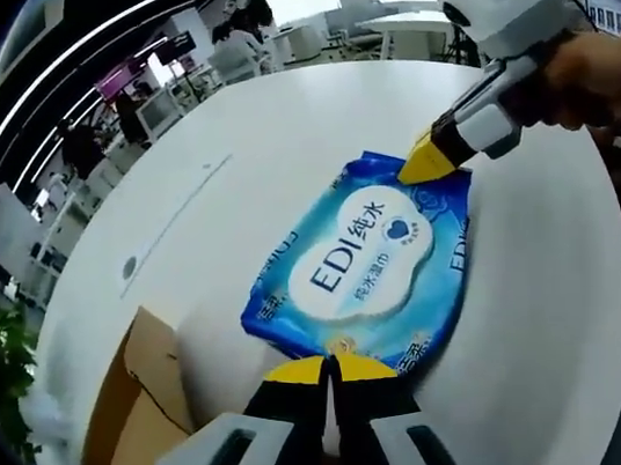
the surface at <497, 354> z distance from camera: 0.108m
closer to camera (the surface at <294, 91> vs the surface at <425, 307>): the surface at <425, 307>
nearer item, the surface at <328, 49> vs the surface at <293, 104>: the surface at <293, 104>
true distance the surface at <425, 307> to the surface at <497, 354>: 0.067m
